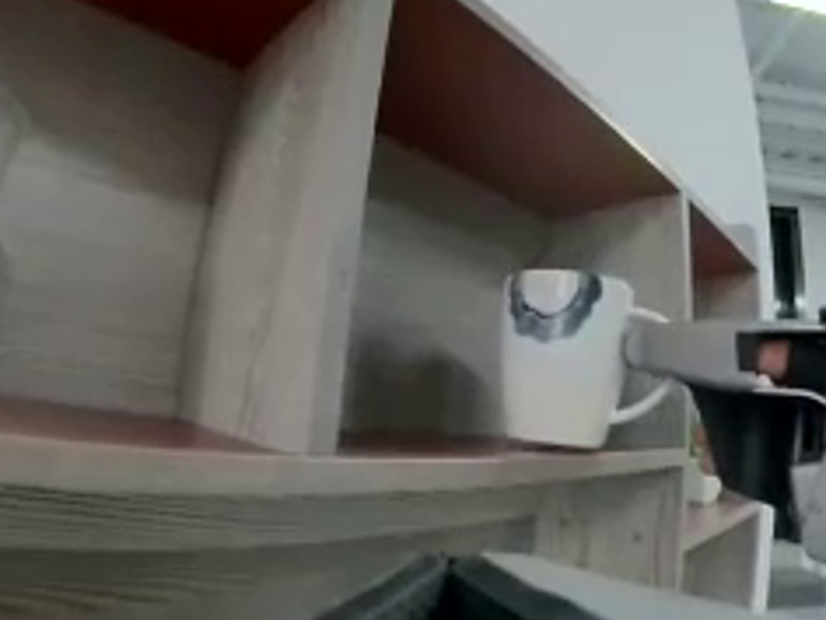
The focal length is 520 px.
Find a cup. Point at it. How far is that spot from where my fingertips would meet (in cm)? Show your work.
Where the fingertips would meet: at (486, 543), depth ≈ 11.0 cm
Cup: at (565, 320), depth ≈ 27.7 cm
Forward = object depth - fingertip depth = 27.7 - 11.0 = 16.7 cm
Right of the fingertips ≈ 5.3 cm
Down from the fingertips ≈ -4.3 cm
Straight-line distance = √(forward² + right² + down²) = √(16.7² + 5.3² + (-4.3)²) = 18.0 cm
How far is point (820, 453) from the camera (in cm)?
23.3
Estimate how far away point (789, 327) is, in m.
0.217
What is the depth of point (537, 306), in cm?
28.4
